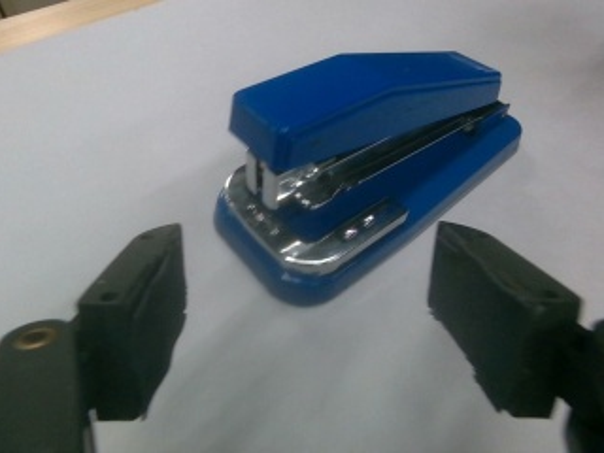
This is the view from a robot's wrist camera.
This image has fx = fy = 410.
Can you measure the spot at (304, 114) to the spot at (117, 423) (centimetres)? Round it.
Roughly 10 cm

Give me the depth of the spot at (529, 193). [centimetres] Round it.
Roughly 17 cm

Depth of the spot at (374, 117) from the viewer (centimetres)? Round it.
Roughly 12 cm

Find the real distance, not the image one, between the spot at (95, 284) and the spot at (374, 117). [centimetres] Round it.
Roughly 9 cm

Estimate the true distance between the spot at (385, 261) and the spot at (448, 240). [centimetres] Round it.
Roughly 6 cm

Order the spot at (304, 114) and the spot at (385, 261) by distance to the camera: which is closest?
The spot at (304, 114)

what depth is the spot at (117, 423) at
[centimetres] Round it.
Roughly 11 cm

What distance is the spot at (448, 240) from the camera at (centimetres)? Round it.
Roughly 9 cm

